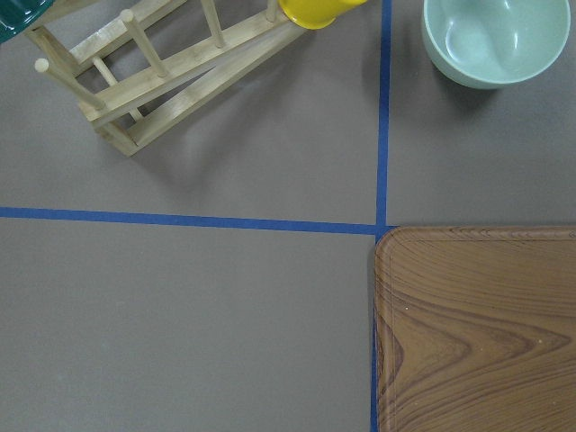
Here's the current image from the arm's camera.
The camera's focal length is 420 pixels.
(1) Is it more than 900 mm from the camera to point [400, 121]? Write 1 for yes and 0 for no.
Solution: 0
(2) Is it more than 900 mm from the camera to point [527, 333]? Write 1 for yes and 0 for no.
Solution: 0
(3) Is it more than 280 mm from the camera to point [421, 230]? Write 1 for yes and 0 for no.
Solution: 1
(4) Is it more than 800 mm from the camera to point [190, 256]? Write 1 for yes and 0 for no.
Solution: 0
